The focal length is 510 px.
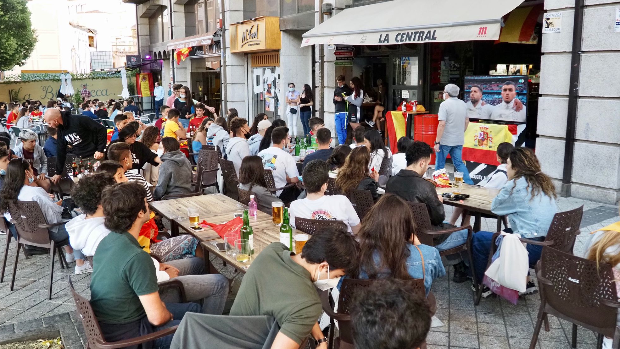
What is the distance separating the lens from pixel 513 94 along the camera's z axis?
8.98 meters

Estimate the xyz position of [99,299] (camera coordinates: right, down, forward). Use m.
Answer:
(-1.12, 0.67, 2.70)

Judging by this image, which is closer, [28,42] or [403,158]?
[403,158]

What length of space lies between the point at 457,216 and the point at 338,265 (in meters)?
3.69

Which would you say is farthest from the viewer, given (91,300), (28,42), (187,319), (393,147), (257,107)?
(28,42)

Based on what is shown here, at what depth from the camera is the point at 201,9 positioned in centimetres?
2113

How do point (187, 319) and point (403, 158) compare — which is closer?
point (187, 319)

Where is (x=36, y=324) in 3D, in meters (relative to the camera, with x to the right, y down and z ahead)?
(-2.21, 1.21, 4.07)

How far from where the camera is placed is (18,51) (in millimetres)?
32837

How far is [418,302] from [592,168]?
6646 mm

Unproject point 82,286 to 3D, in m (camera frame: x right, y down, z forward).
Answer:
(-2.23, 1.10, 4.97)

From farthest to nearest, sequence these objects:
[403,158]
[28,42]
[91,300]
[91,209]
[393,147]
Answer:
[28,42], [393,147], [403,158], [91,209], [91,300]

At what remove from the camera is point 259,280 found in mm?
2382

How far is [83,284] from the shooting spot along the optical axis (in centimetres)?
501

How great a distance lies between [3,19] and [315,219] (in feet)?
103

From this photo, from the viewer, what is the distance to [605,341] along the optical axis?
3104 mm

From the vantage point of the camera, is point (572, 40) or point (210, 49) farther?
point (210, 49)

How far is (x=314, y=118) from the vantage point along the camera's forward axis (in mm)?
7988

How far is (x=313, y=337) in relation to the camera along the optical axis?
2.88 m

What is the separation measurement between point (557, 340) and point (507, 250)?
0.72 meters

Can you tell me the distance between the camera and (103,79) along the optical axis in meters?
28.8

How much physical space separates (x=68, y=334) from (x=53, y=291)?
1208mm

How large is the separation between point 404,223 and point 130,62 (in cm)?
2730
